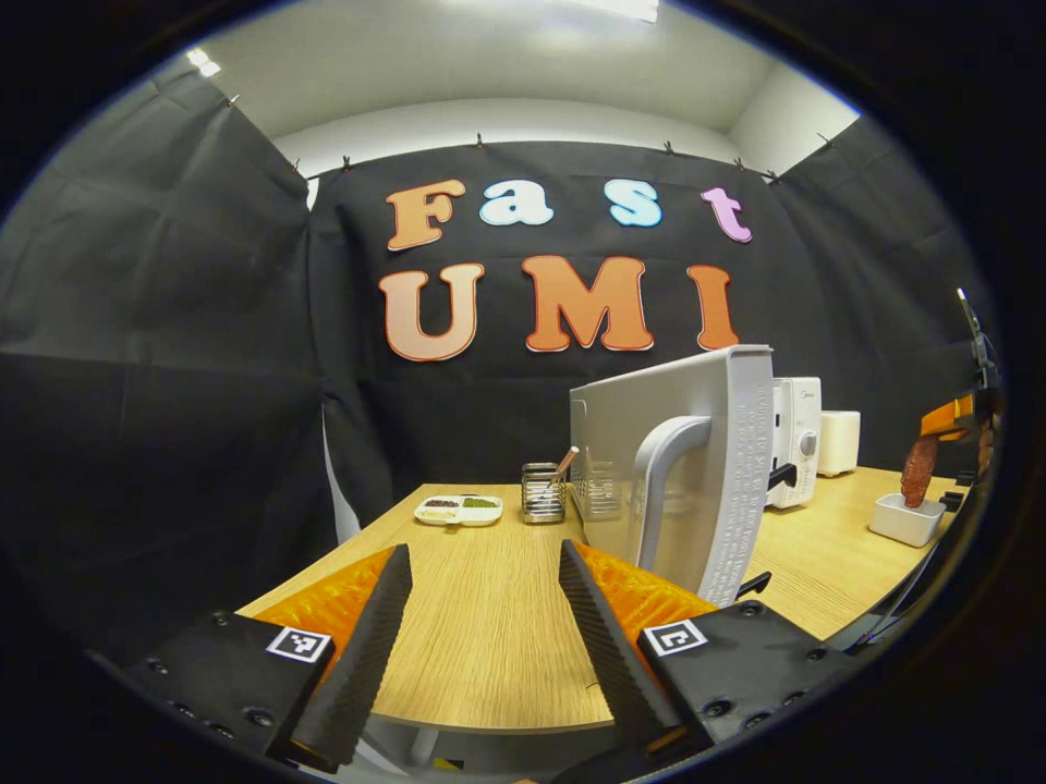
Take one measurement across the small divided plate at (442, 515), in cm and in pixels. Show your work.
Real size ≈ 16.2 cm
Edge pixels: (415, 510), (502, 510)
Apparent size = 502 − 415 = 87 px
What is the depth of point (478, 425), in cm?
97.3
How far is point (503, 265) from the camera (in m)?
0.934
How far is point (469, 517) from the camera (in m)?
0.574
